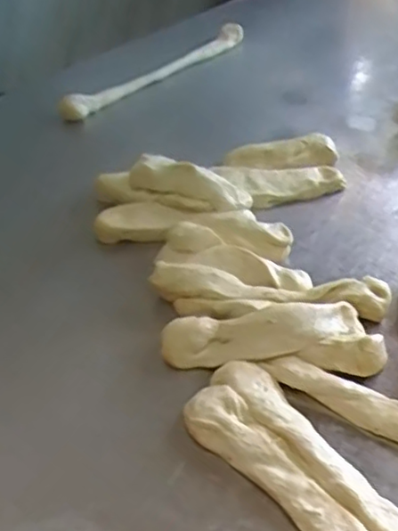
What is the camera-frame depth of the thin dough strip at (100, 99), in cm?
84.8
